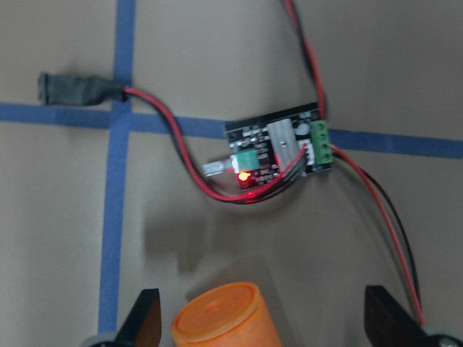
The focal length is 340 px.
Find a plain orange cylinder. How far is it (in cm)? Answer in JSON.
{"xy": [228, 316], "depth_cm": 14.8}
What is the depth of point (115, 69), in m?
0.174
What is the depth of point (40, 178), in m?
0.176
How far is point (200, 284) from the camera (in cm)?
18.3
